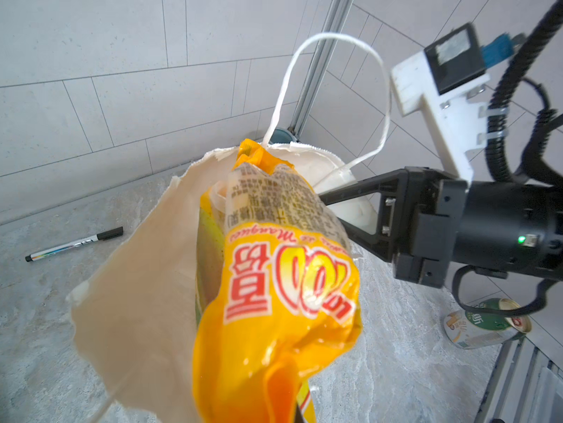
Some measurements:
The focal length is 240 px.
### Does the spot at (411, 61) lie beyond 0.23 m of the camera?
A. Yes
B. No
B. No

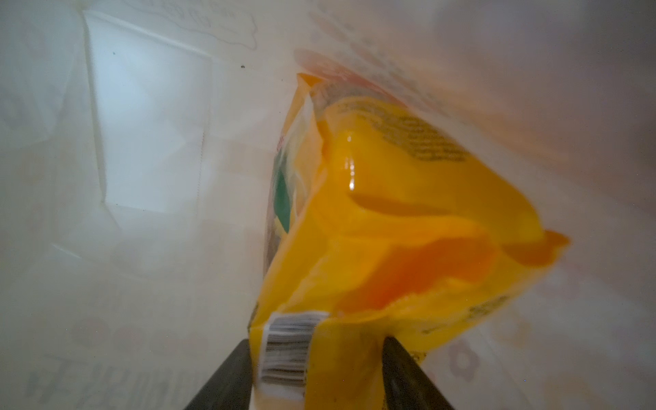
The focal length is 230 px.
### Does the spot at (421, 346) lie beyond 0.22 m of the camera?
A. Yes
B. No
B. No

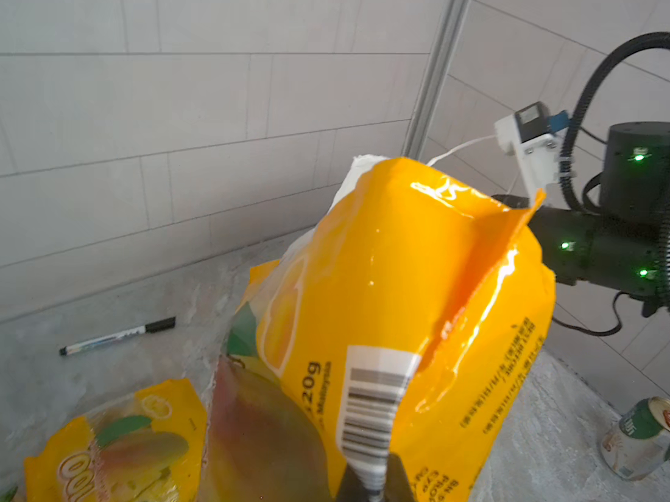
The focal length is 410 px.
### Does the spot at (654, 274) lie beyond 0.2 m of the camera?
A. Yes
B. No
A. Yes

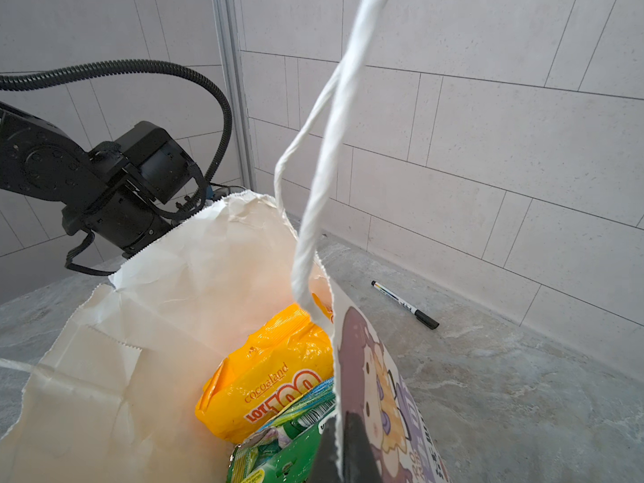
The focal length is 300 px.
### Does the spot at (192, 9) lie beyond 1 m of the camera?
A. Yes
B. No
B. No

